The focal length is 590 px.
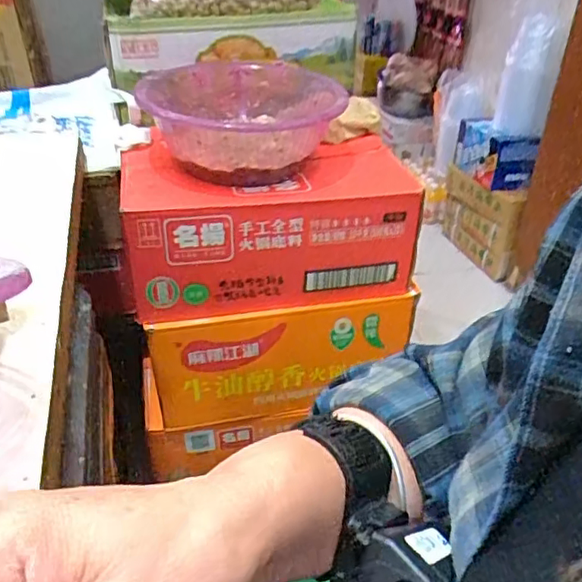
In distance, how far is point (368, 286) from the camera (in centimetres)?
92.7

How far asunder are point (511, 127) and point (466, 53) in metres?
0.471

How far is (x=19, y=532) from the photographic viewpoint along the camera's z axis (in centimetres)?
15.7

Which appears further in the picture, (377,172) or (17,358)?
(377,172)

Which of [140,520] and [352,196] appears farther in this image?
[352,196]

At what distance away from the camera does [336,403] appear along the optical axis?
313mm

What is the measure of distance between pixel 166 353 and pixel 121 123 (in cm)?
44.0

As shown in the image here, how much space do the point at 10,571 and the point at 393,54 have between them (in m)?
2.584

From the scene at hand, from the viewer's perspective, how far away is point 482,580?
20.7 centimetres

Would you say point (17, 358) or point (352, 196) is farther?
point (352, 196)

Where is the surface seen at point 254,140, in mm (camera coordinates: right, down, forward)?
(-50, -211, 828)

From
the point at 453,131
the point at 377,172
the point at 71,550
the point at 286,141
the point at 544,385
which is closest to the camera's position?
the point at 71,550

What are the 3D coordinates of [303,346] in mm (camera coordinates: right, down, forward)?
(20, 90, 958)

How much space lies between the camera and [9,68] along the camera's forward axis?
43.81 inches

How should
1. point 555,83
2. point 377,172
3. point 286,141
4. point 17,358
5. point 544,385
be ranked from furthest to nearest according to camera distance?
point 555,83 → point 377,172 → point 286,141 → point 17,358 → point 544,385

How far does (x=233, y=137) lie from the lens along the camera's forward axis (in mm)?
804

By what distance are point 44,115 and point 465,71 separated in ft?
5.256

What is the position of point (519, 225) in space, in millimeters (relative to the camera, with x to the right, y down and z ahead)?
(775, -223, 2008)

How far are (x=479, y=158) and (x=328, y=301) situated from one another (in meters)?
1.269

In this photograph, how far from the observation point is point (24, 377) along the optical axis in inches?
16.50

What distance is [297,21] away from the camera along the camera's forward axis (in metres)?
0.973

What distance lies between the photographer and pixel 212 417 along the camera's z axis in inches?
38.99

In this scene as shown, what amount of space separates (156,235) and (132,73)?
16.43 inches
